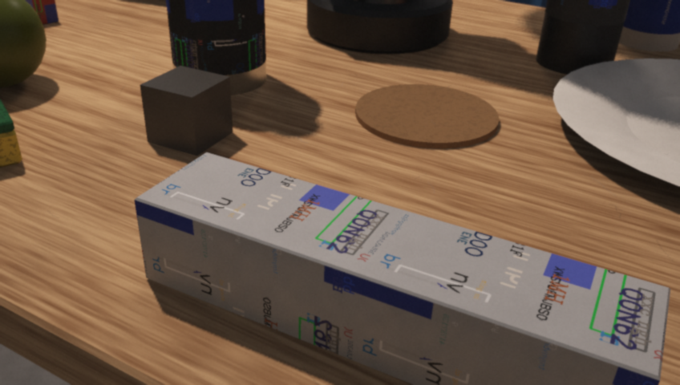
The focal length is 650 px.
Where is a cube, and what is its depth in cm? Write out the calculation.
Pixel: (187, 109)
Endpoints: (144, 113), (231, 108)
Span in the image = √((231 − 144)² + (113 − 108)²) = 87 px
Physical span ≈ 5.0 cm
Distance from the camera = focal length × physical span ÷ span in the image = 650 × 5.0 ÷ 87 = 37.4 cm
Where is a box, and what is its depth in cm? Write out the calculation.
Pixel: (396, 283)
Endpoints: (137, 217), (660, 371)
Span in the image = √((660 − 137)² + (371 − 217)²) = 545 px
Physical span ≈ 19.2 cm
Distance from the camera = focal length × physical span ÷ span in the image = 650 × 19.2 ÷ 545 = 22.9 cm
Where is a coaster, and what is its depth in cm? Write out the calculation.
Pixel: (427, 116)
Endpoints: (356, 116), (498, 116)
Span in the image = 498 − 356 = 142 px
Physical span ≈ 9.3 cm
Distance from the camera = focal length × physical span ÷ span in the image = 650 × 9.3 ÷ 142 = 42.6 cm
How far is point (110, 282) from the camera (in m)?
0.273
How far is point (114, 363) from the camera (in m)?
0.236
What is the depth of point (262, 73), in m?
0.464
